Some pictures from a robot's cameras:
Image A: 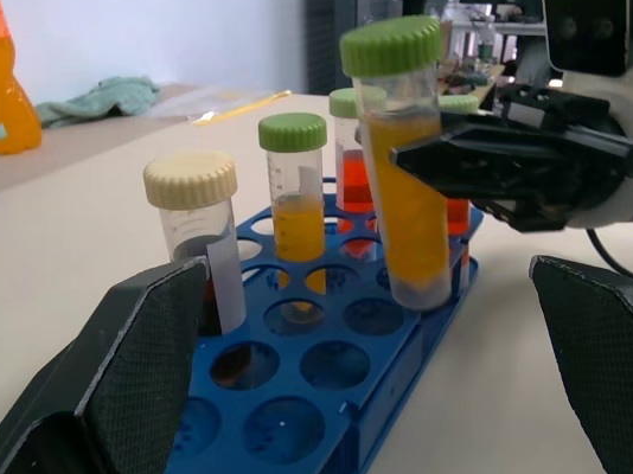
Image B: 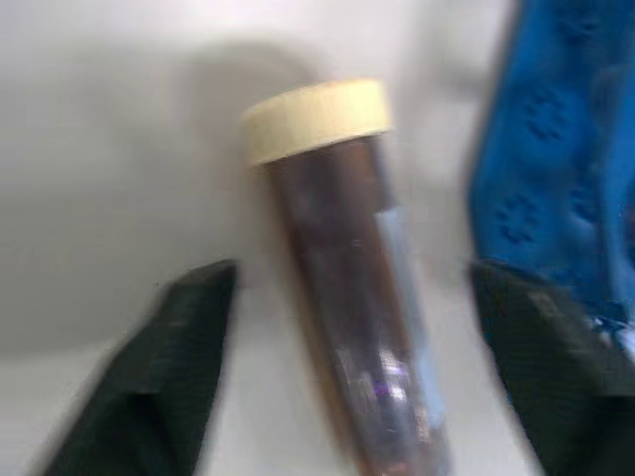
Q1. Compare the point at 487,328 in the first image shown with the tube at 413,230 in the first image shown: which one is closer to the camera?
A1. the tube at 413,230 in the first image shown

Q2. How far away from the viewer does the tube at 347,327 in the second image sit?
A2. ~9.3 cm

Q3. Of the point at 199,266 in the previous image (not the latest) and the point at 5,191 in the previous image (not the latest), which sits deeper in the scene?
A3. the point at 5,191 in the previous image (not the latest)

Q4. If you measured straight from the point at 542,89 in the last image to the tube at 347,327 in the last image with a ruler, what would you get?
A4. ~8.7 cm

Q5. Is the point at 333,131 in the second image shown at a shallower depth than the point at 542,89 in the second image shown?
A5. yes

